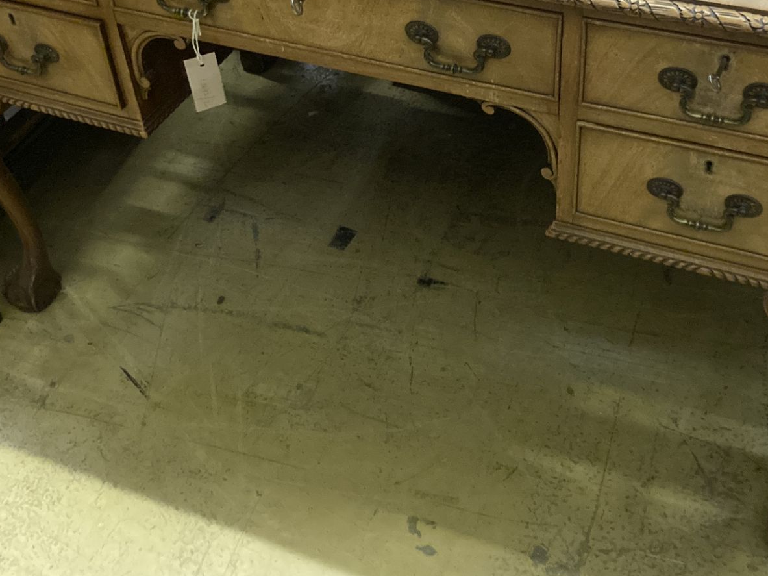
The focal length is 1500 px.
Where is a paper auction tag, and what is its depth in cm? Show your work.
Position in the image: (202, 71)
Opposite edges: (191, 12), (210, 108)
Size in the image = sqrt((210 - 191)^2 + (108 - 12)^2) = 98 px
True size ≈ 11.7 cm
Distance = focal length * true size / size in the image = 1500 * 11.7 / 98 = 179.1 cm
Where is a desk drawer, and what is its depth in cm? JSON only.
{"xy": [337, 12], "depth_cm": 162.5}
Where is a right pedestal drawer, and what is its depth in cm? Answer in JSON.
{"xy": [732, 87], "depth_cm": 148.6}
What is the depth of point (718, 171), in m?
1.555
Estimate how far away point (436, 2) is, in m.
1.565
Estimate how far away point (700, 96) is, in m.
1.508
